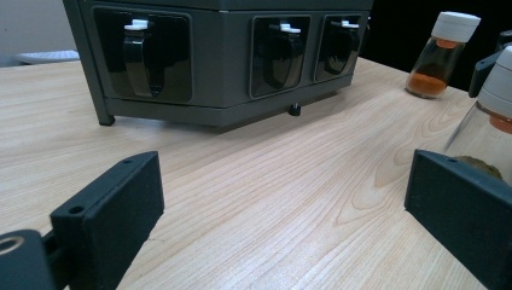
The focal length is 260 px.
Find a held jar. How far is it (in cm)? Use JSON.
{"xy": [492, 115], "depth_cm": 18.6}
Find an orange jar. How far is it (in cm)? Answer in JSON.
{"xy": [442, 54], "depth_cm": 43.3}
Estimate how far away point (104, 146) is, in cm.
26.6
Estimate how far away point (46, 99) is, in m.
0.335
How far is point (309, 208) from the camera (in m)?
0.225
